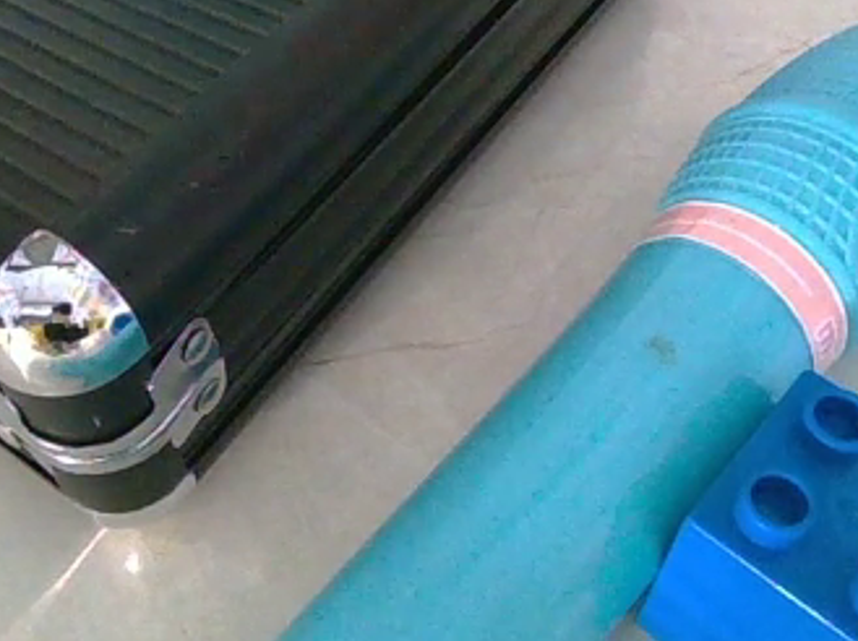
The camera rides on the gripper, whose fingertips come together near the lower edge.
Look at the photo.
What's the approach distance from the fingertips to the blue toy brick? Around 3.1 cm.
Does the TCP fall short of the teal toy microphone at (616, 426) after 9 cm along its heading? No.
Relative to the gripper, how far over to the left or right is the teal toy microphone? Right 3.7 cm.
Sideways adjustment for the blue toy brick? Right 6.1 cm.
